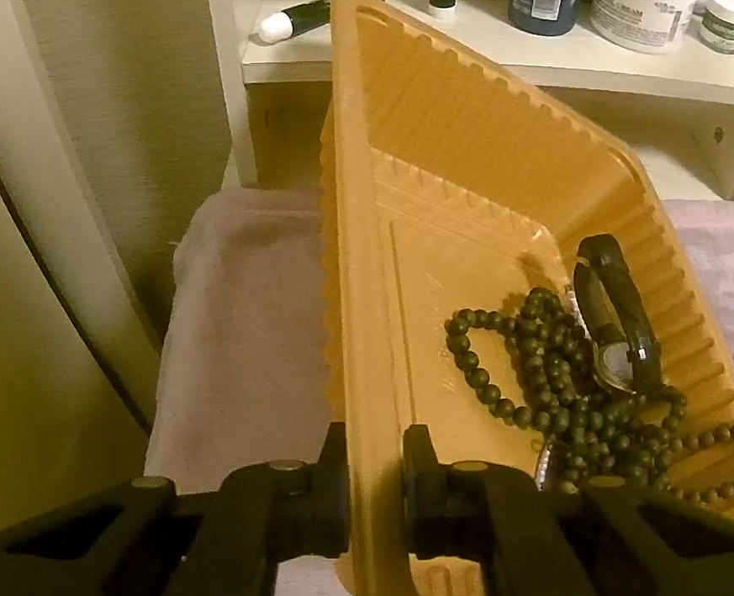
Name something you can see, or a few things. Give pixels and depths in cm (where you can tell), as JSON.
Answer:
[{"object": "black watch", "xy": [617, 316], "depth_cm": 27.7}, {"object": "orange plastic tray", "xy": [382, 156]}]

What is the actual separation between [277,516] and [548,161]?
10.74 inches

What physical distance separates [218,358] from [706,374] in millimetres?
237

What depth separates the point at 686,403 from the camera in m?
0.253

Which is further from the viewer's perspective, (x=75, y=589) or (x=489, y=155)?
(x=489, y=155)

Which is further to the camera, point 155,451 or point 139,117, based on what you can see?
point 139,117

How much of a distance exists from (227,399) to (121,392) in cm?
48.0

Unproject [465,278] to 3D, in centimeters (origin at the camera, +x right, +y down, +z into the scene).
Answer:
(4.5, -0.9, 28.5)

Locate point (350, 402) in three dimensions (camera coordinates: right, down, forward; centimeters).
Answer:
(-0.4, 2.3, 13.5)

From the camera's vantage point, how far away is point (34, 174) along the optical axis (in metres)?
0.434

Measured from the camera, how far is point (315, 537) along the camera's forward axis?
94mm

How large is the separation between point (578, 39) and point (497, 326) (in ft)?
0.608

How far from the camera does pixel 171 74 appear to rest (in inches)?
17.16

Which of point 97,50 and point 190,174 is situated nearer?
point 97,50

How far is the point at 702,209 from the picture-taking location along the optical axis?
1.261ft

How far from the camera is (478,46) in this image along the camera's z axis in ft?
1.068

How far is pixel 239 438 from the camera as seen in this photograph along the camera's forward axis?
0.950 ft

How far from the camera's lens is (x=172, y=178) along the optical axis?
0.520m
